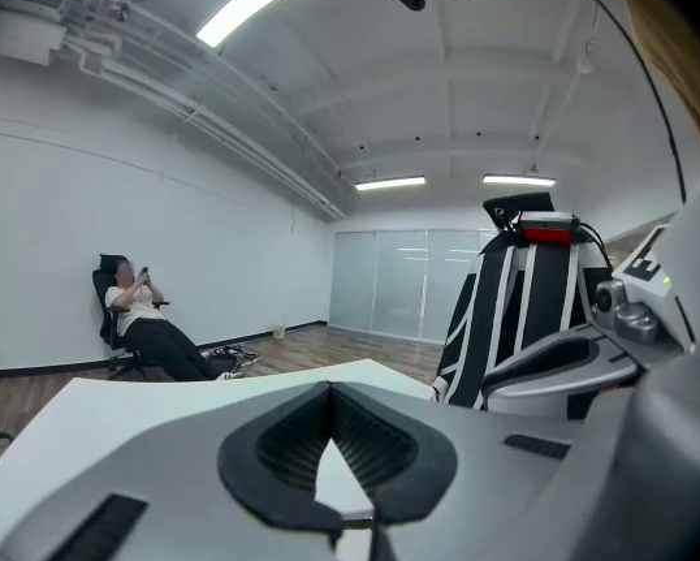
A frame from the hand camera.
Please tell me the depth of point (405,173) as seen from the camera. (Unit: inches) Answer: 163.2
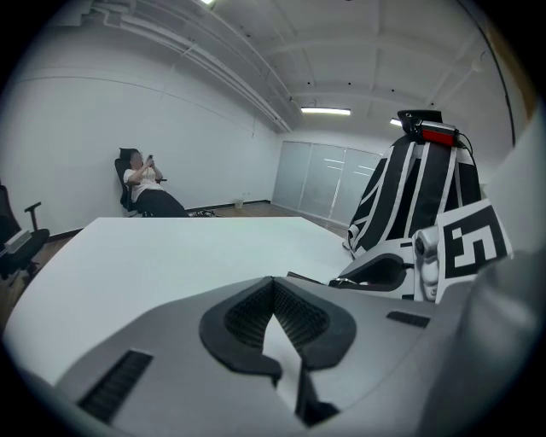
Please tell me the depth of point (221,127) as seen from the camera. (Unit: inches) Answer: 94.9
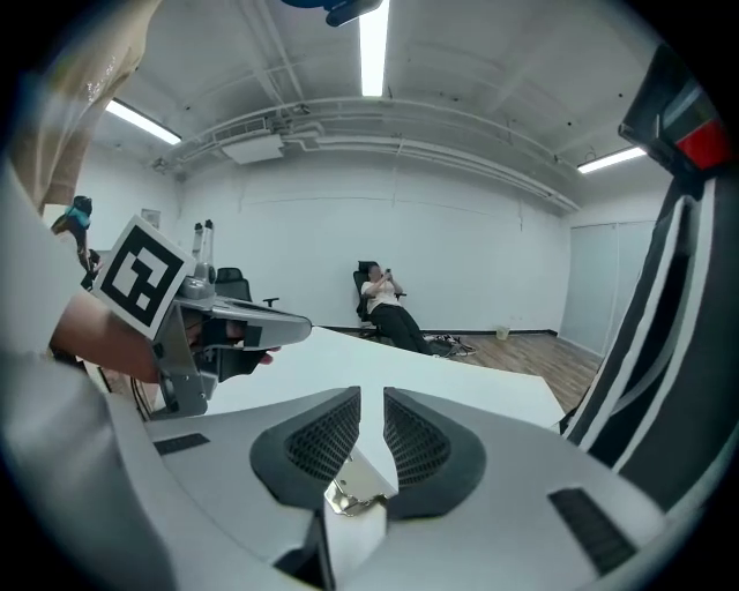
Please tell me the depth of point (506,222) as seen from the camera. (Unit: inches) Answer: 98.7
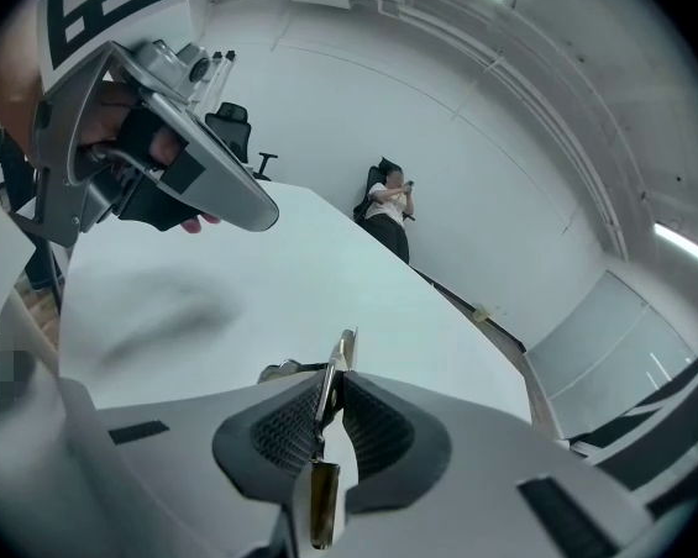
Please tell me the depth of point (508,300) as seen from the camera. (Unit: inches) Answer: 107.5
